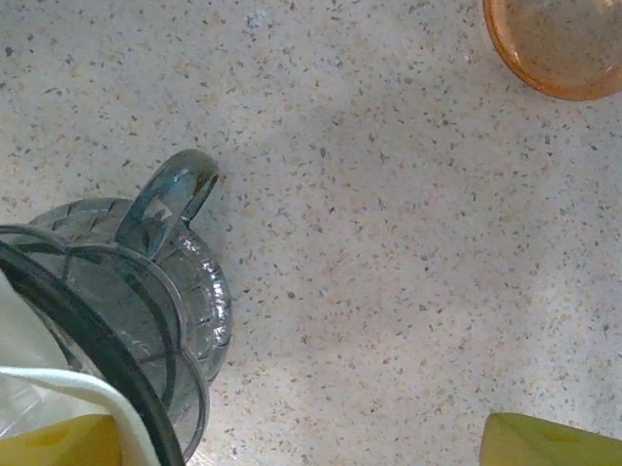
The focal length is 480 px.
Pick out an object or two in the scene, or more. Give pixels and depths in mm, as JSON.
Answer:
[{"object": "orange translucent cup", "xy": [566, 31], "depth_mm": 264}, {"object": "speckled table", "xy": [414, 270], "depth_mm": 255}]

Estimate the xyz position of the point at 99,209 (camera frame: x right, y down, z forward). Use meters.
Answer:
(-0.092, -0.010, 0.204)

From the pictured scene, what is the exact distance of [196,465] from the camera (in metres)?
0.239

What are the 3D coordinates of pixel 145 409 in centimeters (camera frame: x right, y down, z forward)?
(-2.6, 2.8, 7.3)

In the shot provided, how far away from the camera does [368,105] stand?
0.249 meters

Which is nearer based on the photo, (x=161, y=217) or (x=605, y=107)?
(x=161, y=217)

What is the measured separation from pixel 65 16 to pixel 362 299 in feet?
0.656

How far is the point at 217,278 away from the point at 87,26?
0.135m

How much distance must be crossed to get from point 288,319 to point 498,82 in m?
0.167

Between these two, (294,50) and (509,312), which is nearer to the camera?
(294,50)

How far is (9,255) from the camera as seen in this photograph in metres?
0.068

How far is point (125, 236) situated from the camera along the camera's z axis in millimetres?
151

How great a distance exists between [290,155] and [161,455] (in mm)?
186

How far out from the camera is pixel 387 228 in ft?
0.827

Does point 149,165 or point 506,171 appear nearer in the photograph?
point 149,165

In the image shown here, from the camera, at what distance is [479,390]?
262mm

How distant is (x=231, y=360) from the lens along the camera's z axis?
0.789 feet

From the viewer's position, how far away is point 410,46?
25.2cm
